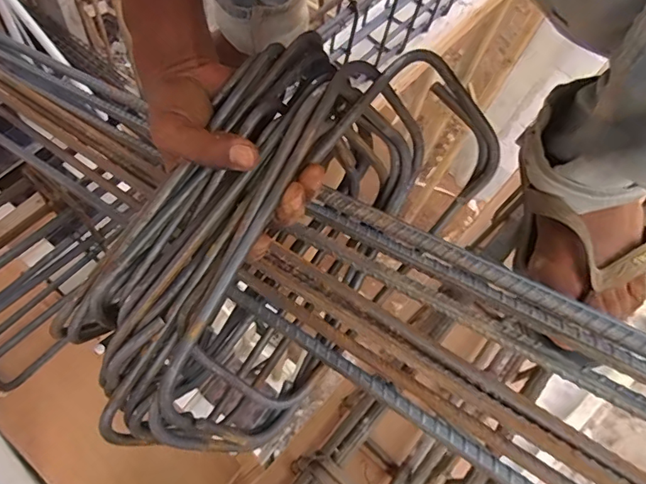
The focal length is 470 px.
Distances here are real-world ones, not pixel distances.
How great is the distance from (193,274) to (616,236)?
347 millimetres

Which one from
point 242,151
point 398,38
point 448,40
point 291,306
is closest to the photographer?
point 242,151

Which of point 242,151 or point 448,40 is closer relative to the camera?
point 242,151

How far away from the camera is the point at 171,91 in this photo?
0.283m

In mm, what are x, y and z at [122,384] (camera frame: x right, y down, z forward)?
(-121, 85, 272)

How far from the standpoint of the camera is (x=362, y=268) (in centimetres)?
32.8

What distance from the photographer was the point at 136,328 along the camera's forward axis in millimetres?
269

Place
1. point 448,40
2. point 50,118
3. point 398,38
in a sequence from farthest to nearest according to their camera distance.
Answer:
point 448,40, point 398,38, point 50,118

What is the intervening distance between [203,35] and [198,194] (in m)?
0.112

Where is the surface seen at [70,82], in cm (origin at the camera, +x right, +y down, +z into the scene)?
(-29.2, -18.5, 51.0)

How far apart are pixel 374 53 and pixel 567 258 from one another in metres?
0.671

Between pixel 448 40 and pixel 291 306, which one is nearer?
pixel 291 306

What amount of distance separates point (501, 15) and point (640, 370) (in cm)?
186.1

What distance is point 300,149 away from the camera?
274 mm

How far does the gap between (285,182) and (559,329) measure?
0.578 ft

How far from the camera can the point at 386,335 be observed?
0.309 meters

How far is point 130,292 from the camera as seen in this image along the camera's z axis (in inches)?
11.01

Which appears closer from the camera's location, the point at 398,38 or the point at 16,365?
the point at 16,365

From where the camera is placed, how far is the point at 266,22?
0.542 meters

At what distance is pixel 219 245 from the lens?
0.281 m

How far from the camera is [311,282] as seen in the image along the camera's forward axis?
339 mm

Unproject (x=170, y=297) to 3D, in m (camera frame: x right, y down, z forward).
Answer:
(-0.094, 0.033, 0.278)

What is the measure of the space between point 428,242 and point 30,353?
62.5 centimetres
